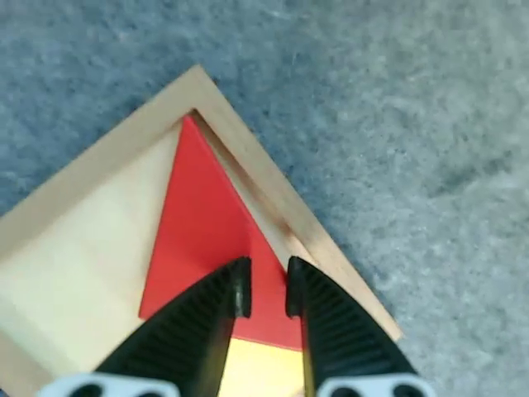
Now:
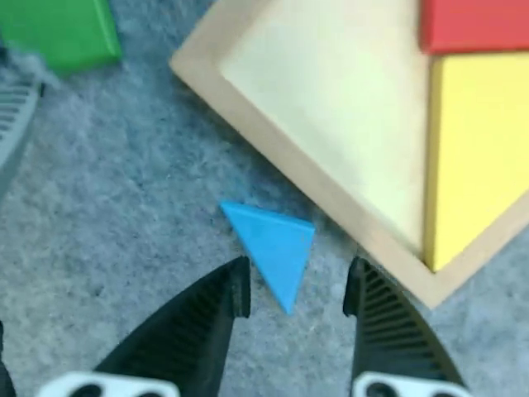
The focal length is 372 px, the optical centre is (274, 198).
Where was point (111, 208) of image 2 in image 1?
out of view
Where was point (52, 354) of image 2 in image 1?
out of view
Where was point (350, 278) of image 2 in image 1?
on the gripper
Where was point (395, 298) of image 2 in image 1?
on the gripper
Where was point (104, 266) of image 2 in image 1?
out of view
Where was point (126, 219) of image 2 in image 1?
out of view
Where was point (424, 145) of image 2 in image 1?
hidden
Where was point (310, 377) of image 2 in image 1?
out of view
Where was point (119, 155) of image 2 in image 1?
out of view
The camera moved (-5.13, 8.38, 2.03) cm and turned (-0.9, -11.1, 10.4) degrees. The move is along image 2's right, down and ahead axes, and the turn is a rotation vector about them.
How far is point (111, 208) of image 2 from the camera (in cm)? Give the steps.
In image 1: out of view, so can't triangulate
Depth by eye ≈ 13.9 cm
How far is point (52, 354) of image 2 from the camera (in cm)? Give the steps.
In image 1: out of view, so can't triangulate
Depth by eye ≈ 15.0 cm
